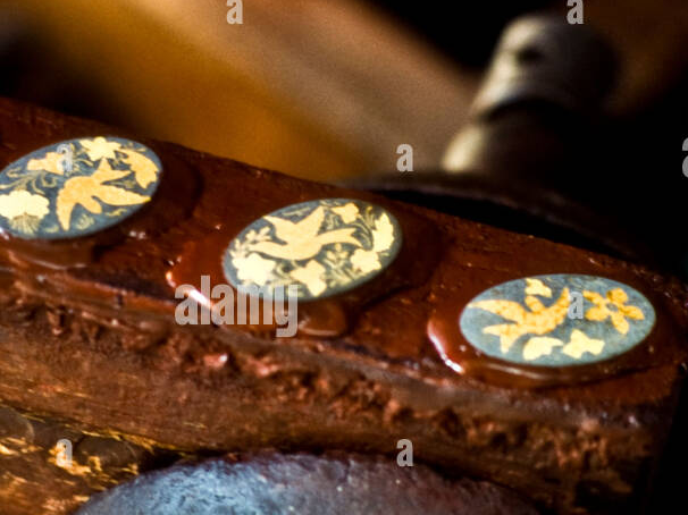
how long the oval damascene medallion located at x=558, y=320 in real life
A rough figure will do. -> about 1 inch
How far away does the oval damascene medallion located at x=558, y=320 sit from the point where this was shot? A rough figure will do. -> about 13 inches
